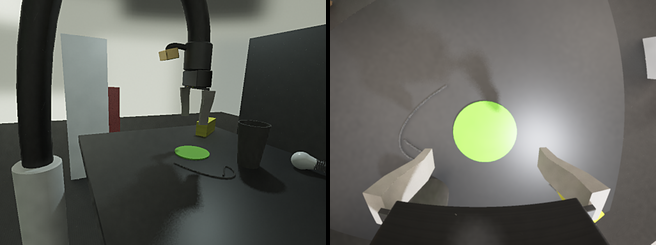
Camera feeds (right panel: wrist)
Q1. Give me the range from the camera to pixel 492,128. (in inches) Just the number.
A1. 10.0

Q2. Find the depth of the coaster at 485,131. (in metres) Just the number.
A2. 0.256

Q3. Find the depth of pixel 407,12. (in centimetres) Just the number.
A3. 20.6

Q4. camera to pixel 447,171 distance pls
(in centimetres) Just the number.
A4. 27.6

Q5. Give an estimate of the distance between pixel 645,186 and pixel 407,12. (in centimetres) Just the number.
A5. 268.3

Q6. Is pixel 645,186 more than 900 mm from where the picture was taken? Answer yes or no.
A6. Yes.

